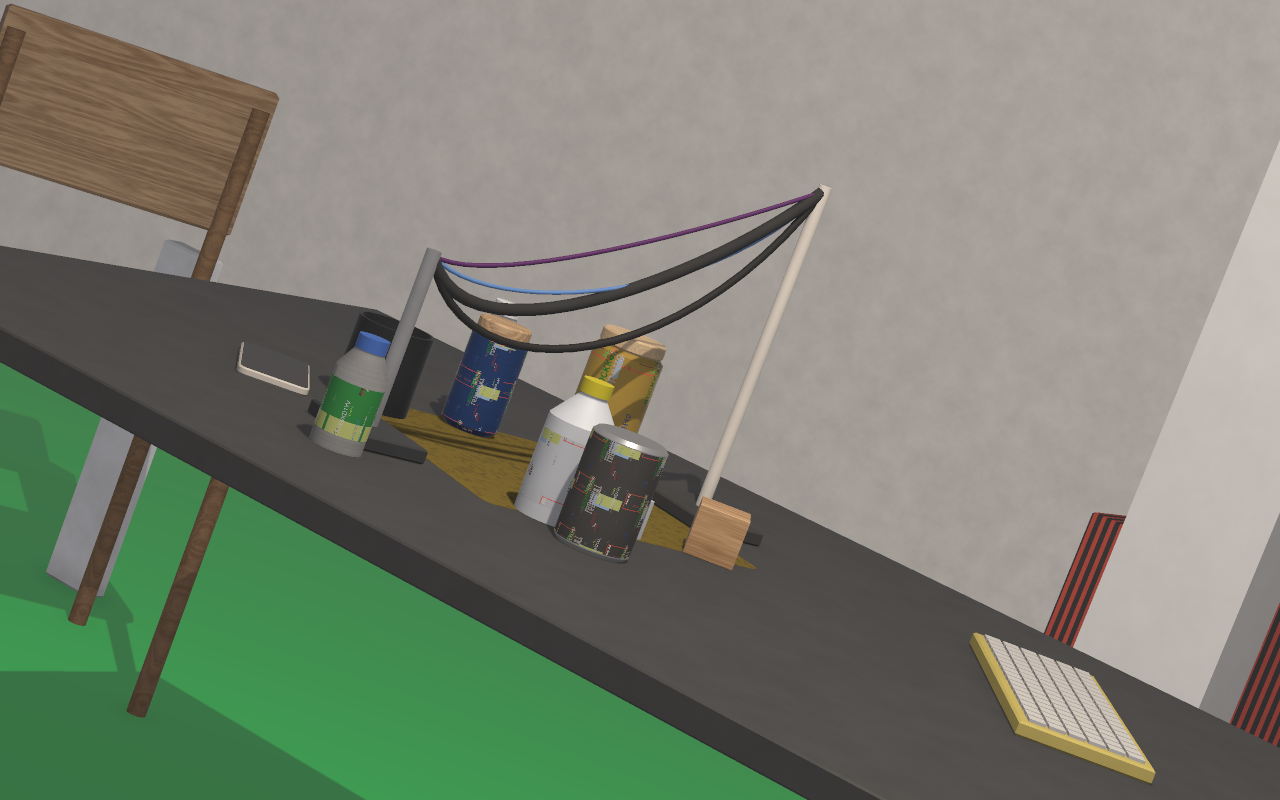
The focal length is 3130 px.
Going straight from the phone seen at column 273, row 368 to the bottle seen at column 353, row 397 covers 0.29m.
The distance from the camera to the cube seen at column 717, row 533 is 3.02m.
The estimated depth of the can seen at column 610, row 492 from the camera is 2.83m.
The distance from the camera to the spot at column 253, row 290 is 3.63m.
